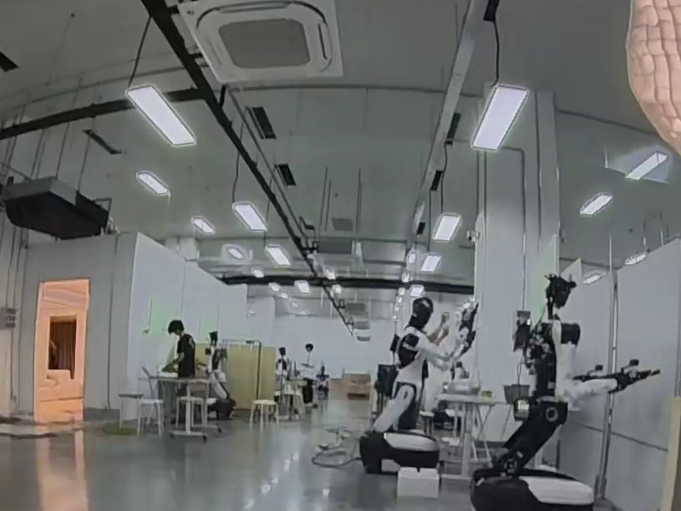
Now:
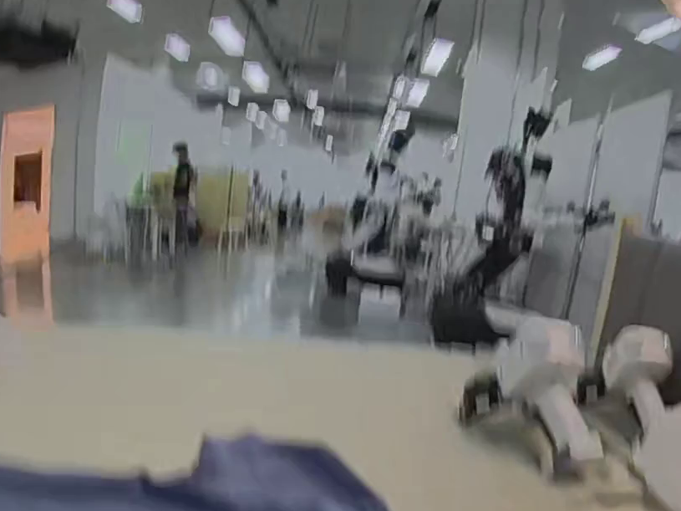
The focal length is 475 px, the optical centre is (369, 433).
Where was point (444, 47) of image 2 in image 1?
[453, 215]
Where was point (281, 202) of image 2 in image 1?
[306, 375]
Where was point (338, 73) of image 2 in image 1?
[354, 248]
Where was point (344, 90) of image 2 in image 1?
[360, 264]
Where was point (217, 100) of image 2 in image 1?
[242, 278]
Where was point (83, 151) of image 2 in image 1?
[116, 324]
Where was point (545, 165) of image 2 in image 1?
[573, 335]
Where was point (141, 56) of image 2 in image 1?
[169, 235]
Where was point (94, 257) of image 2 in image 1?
[127, 427]
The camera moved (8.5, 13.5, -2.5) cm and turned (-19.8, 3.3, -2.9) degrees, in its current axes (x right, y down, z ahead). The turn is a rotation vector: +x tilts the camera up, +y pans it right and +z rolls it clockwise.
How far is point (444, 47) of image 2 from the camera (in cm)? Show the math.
In image 1: (453, 215)
Lens distortion: too large to triangulate
Depth ≈ 533.6 cm
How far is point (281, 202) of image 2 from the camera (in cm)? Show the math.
In image 1: (306, 375)
Lens distortion: too large to triangulate
Depth ≈ 649.4 cm
